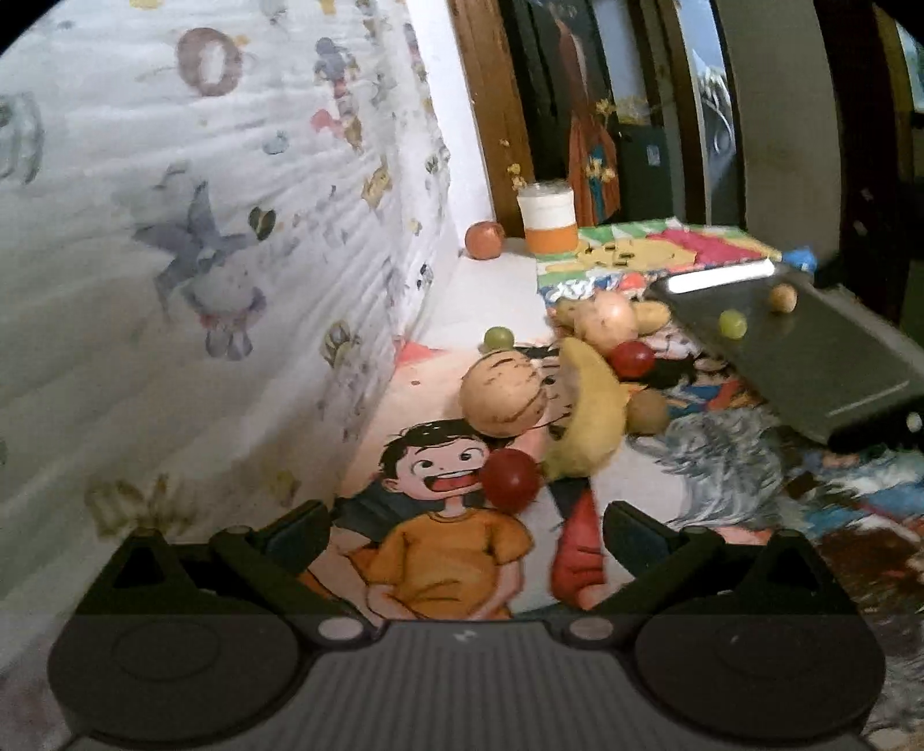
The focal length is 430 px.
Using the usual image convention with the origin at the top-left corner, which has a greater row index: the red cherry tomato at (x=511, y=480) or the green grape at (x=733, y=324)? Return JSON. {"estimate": "the red cherry tomato"}
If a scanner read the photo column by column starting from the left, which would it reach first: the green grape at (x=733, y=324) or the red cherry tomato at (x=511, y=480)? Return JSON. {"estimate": "the red cherry tomato"}
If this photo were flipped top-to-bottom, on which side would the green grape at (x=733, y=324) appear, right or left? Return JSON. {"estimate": "right"}
